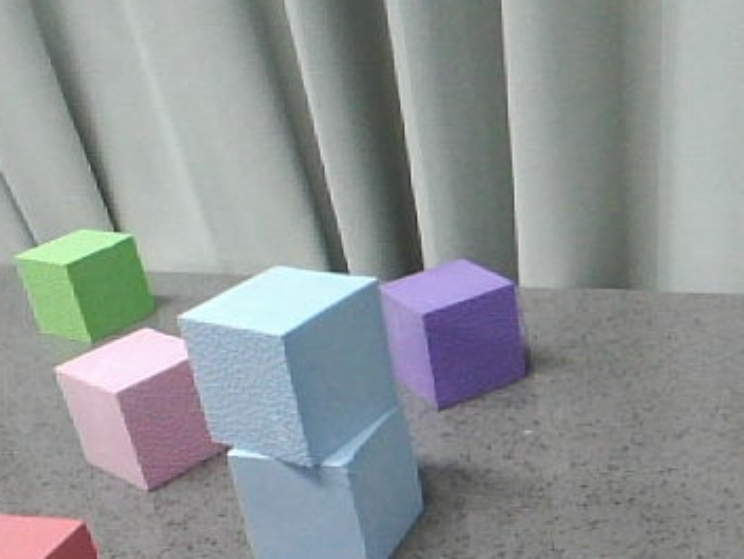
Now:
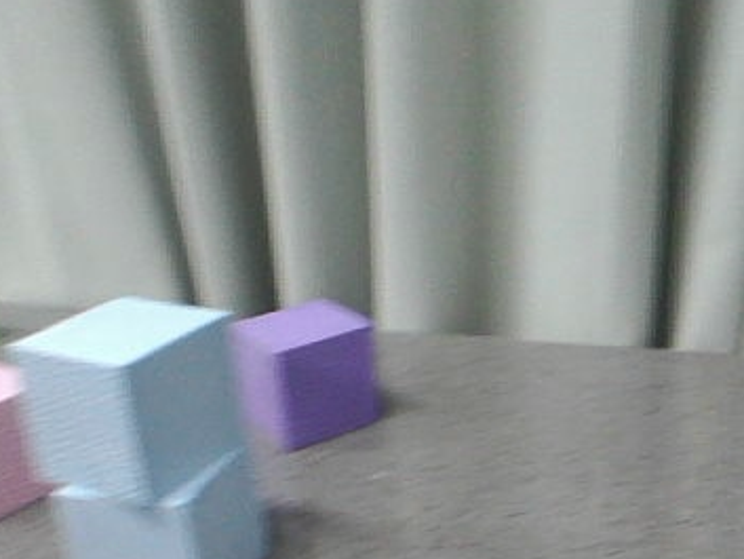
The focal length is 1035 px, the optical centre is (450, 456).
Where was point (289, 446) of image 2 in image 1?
[440, 404]
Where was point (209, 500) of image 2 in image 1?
[367, 460]
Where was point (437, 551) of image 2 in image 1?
[591, 508]
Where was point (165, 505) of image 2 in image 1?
[326, 465]
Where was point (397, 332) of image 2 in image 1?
[537, 289]
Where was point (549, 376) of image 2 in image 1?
[697, 329]
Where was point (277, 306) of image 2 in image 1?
[417, 268]
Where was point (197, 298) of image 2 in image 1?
[340, 263]
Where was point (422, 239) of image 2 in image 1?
[564, 193]
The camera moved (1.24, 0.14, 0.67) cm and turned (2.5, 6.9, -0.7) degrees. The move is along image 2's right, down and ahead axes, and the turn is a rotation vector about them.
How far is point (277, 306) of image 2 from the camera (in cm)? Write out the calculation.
Match in image 1: (417, 268)
Lens distortion: small
With the camera's turn undone = (417, 268) rotated by (-2.5, -6.9, 0.7) degrees = (294, 311)
Disparity in x = 294 − 277 = 17 px
Pixels from centre = 294 − 450 = -156 px
Depth = (focal length × move right − pixels from centre × move ahead) / disparity = (1035 × 1.24 − (-156) × 0.67) / 17 = (1283.4 − (-104.52)) / 17 = 1387.92 / 17 = 81.6 cm
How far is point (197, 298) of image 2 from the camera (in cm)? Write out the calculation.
Match in image 1: (340, 263)
Lens distortion: small
With the camera's turn undone = (340, 263) rotated by (-2.5, -6.9, 0.7) degrees = (215, 304)
Disparity in x = 215 − 197 = 18 px
Pixels from centre = 215 − 450 = -235 px
Depth = (focal length × move right − pixels from centre × move ahead) / disparity = (1035 × 1.24 − (-235) × 0.67) / 18 = (1283.4 − (-157.45)) / 18 = 1440.85 / 18 = 80.0 cm
